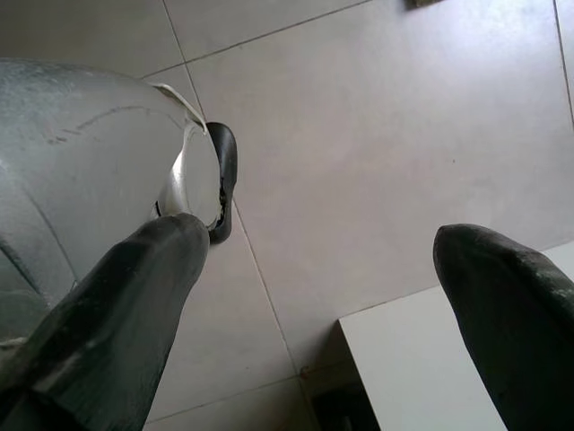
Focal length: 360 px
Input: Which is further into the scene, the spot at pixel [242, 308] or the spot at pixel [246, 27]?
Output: the spot at pixel [242, 308]
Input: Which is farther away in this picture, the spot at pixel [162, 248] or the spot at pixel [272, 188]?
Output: the spot at pixel [272, 188]
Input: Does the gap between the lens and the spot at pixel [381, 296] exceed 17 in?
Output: yes
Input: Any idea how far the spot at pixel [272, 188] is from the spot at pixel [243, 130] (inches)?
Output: about 4.2 in
